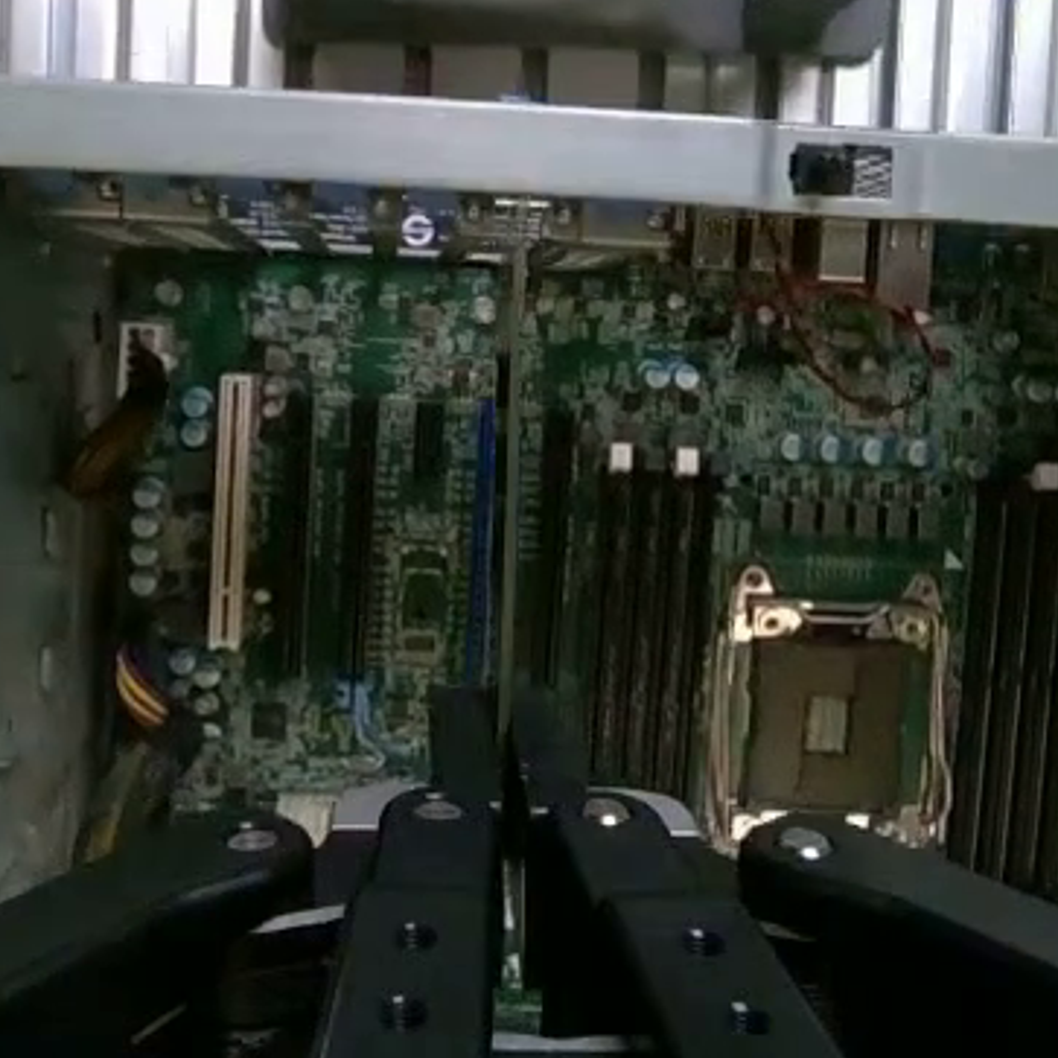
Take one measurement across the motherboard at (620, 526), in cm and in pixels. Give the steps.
Actual size ≈ 27.9 cm
Endpoints: (117, 519), (971, 532)
Apparent size = sqrt((971 - 117)^2 + (532 - 519)^2) = 854 px
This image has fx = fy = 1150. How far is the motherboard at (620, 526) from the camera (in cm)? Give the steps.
Depth = focal length * actual size / apparent size = 1150 * 27.9 / 854 = 37.6 cm
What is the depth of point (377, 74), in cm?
38.2
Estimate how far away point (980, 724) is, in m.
0.379
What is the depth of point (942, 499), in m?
0.375
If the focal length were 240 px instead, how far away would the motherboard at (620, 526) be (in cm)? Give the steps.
Depth = focal length * actual size / apparent size = 240 * 27.9 / 854 = 7.8 cm
